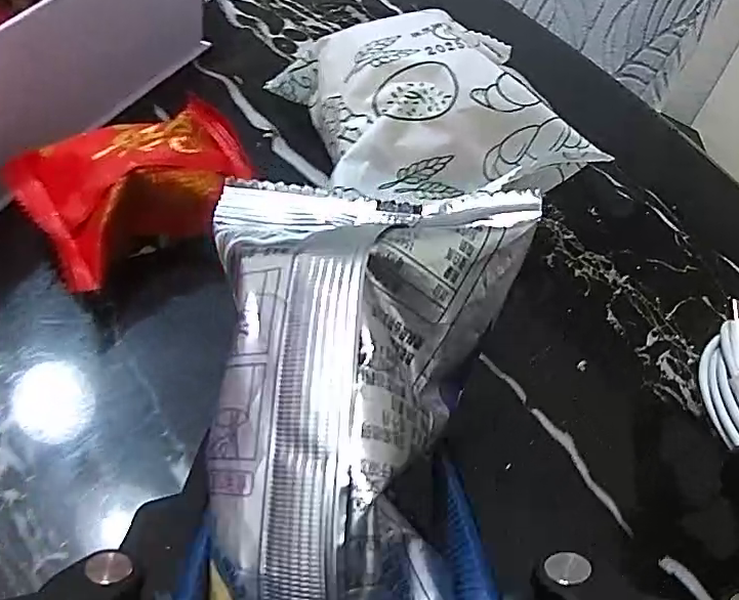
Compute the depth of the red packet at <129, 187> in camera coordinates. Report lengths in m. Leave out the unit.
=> 0.152
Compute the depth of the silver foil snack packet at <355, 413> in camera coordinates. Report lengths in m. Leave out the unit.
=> 0.088
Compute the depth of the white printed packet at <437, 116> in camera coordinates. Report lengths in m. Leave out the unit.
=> 0.170
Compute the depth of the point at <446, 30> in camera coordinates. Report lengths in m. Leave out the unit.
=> 0.176
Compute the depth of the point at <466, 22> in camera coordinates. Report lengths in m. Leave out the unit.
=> 0.291
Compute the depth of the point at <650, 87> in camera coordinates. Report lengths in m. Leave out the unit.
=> 0.363
